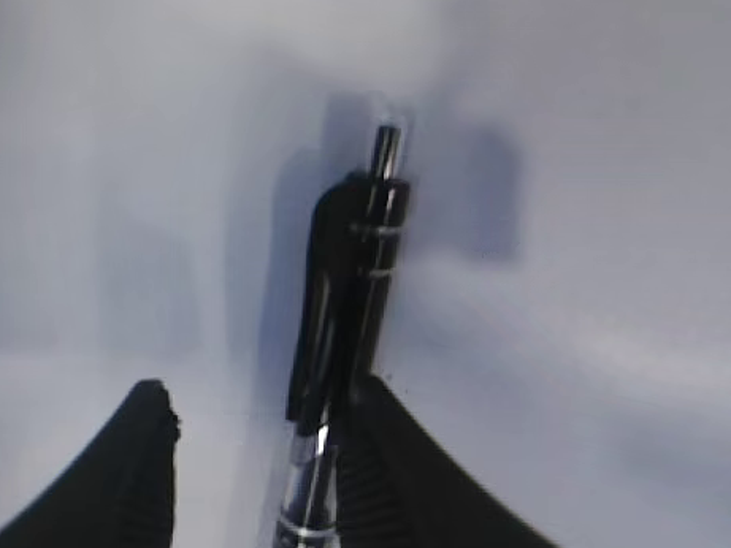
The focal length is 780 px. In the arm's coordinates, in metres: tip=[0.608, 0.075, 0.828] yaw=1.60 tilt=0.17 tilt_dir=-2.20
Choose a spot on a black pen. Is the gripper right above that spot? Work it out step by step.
Black pen: at (359, 216)
Going straight down, the gripper lands at: (268, 318)
Offset right in the image ≈ 0.017 m
Offset up in the image ≈ 0.024 m
Image right, in the arm's axes = (cos(yaw), sin(yaw)) = (cos(1.60), sin(1.60)) = (-0.029, 1.000)
Image up, in the arm's axes = (-sin(yaw), cos(yaw)) = (-1.000, -0.029)
Move = offset right · image right + offset up · image up = 0.017 · (-0.029, 1.000) + 0.024 · (-1.000, -0.029) = (-0.024, 0.016) m
New position = tip + move = (0.608, 0.075) + (-0.024, 0.016) = (0.584, 0.091) m
Distance to move = √((-0.024)² + 0.016²) = 0.029 m
Lined up (within 0.02 m)? 0.029 ≥ 0.02, so no
